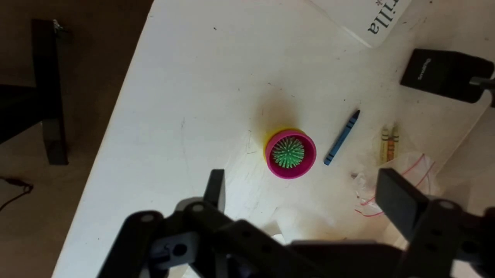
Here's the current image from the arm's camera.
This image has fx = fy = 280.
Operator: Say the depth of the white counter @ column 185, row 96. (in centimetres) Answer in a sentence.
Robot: From the viewpoint of this photo, the white counter @ column 185, row 96 is 33.7 cm away.
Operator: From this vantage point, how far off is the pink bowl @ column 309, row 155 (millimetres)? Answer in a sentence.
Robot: In this image, the depth of the pink bowl @ column 309, row 155 is roughly 336 mm.
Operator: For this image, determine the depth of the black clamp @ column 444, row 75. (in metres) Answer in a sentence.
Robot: In this image, the depth of the black clamp @ column 444, row 75 is roughly 0.304 m.
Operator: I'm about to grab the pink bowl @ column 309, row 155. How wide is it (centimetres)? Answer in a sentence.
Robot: Edge to edge, the pink bowl @ column 309, row 155 spans 6.1 cm.
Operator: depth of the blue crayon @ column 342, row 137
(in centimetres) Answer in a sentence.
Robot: From the lens, the blue crayon @ column 342, row 137 is about 38.5 cm away.
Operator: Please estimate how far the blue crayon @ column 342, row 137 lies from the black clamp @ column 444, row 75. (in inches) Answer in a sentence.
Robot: The straight-line distance between the blue crayon @ column 342, row 137 and the black clamp @ column 444, row 75 is 5.2 in.
